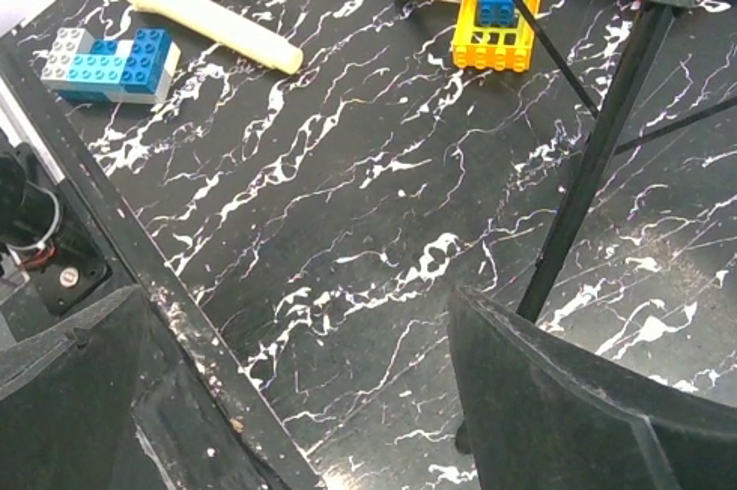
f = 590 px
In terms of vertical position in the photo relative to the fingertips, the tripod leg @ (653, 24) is further up.
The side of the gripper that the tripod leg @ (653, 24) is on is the right.
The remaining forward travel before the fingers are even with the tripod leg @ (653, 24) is 15.9 centimetres.
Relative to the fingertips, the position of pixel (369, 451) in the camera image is lower.
